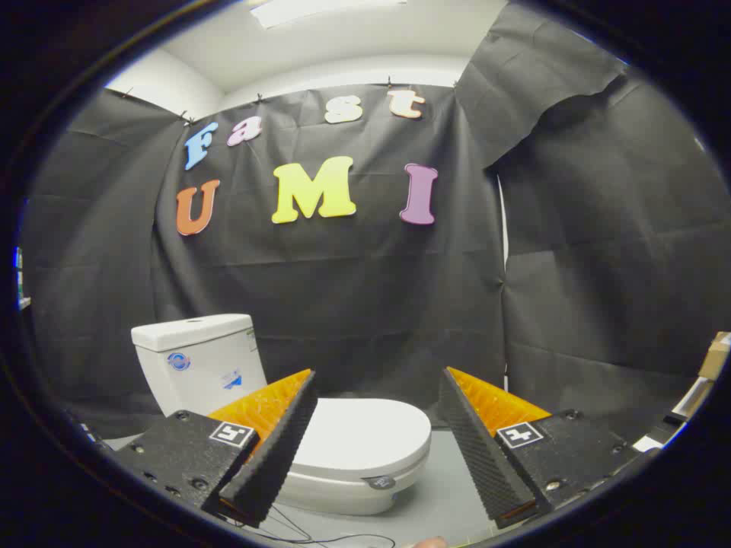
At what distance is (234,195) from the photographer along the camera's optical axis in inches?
41.80

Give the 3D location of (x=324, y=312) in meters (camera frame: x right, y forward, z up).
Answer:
(-0.186, 1.091, -0.198)

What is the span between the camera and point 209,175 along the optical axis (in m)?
1.057

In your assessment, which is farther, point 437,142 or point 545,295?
point 437,142

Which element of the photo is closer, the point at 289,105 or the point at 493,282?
the point at 493,282

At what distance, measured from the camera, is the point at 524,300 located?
740mm

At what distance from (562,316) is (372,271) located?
2.536 feet

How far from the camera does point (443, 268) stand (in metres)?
1.012

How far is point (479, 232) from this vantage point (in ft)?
2.970

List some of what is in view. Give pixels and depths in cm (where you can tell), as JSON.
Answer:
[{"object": "tank", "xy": [198, 361], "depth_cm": 41.5}, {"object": "toilet lid", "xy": [365, 438]}, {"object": "bowl", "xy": [339, 495]}]

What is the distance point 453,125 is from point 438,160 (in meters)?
0.290

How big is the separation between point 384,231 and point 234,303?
832 millimetres

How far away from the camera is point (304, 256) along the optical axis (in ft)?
3.471

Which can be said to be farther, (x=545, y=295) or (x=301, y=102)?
(x=301, y=102)

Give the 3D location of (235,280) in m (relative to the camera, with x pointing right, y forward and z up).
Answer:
(-0.642, 1.088, -0.033)

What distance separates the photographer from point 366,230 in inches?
40.70

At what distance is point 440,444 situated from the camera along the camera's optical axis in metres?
0.777

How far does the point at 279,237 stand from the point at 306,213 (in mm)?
176
